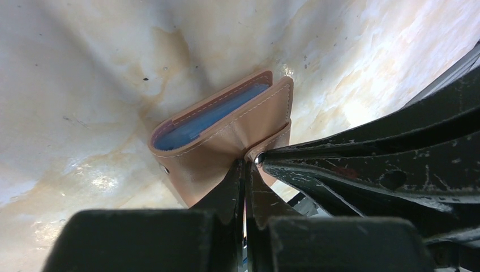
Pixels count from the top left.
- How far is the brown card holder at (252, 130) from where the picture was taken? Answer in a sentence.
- From the viewpoint of this photo, the brown card holder at (252, 130) is 5.1 in away.
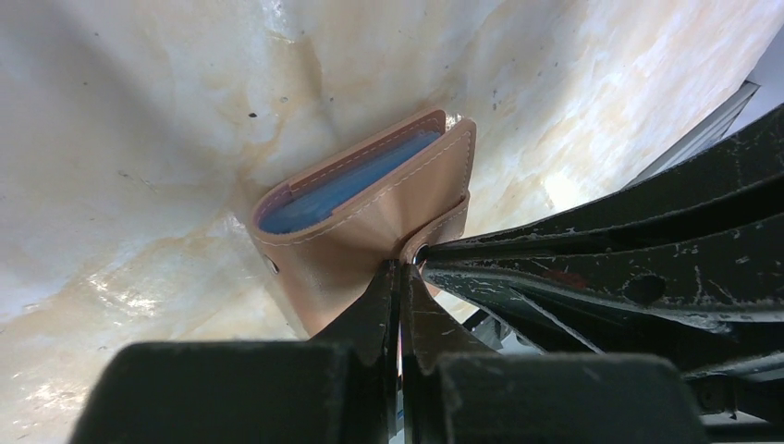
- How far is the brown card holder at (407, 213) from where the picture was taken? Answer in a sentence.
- From the viewpoint of this photo, the brown card holder at (407, 213) is 5.1 in away.
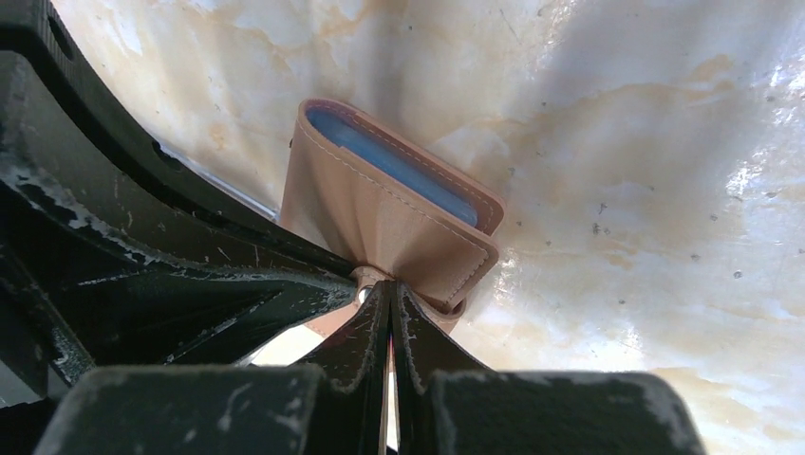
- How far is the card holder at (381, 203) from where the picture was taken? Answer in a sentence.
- From the viewpoint of this photo, the card holder at (381, 203) is 5.0 in away.
